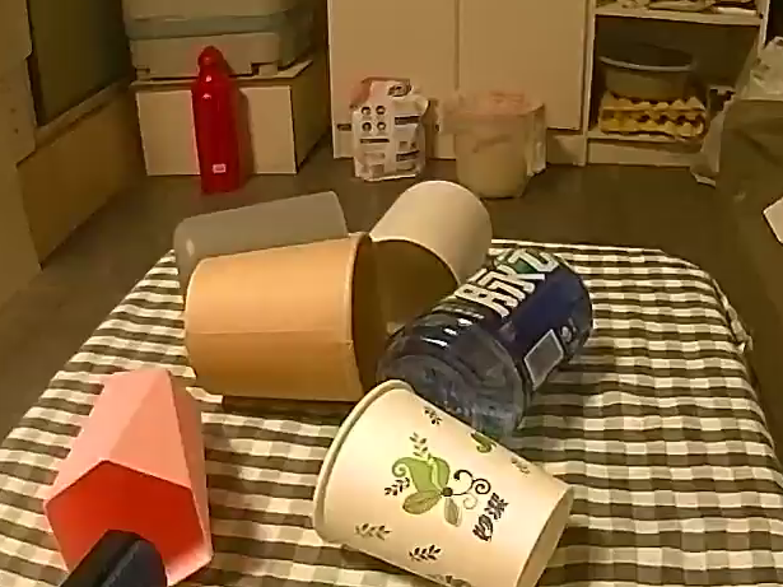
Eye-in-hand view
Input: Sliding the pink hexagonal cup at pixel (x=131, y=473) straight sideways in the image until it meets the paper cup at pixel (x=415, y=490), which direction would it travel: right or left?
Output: right
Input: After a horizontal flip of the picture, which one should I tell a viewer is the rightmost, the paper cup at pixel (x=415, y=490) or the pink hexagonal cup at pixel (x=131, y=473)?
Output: the pink hexagonal cup
